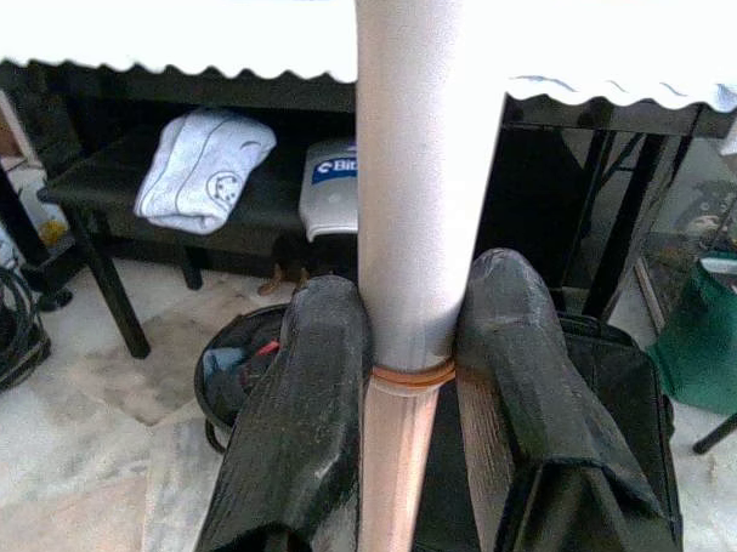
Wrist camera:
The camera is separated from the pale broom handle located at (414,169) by 7.5 cm.
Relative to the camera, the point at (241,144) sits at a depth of 80.8 cm.
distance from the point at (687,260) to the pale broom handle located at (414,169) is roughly 138.9 cm
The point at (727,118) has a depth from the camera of 58.7 cm.
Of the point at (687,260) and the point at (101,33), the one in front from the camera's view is the point at (101,33).
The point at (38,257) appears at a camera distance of 123.8 cm.
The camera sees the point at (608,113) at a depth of 61.9 cm.
